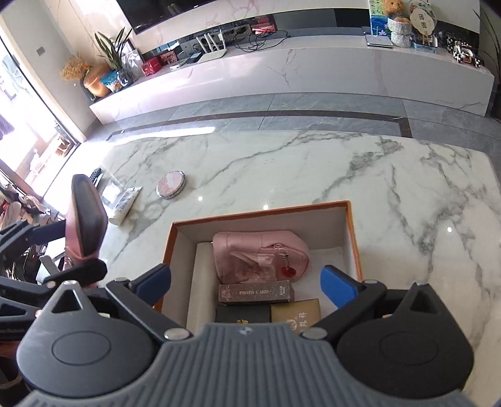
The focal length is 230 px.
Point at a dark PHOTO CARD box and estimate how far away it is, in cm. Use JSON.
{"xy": [255, 291], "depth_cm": 27.3}
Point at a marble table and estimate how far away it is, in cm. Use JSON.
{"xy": [313, 169], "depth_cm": 40.8}
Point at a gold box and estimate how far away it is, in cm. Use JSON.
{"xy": [296, 313], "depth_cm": 25.4}
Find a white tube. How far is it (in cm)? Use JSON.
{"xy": [125, 205], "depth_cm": 47.7}
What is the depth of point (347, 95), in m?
1.139
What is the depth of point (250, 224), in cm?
28.5
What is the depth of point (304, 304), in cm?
25.9
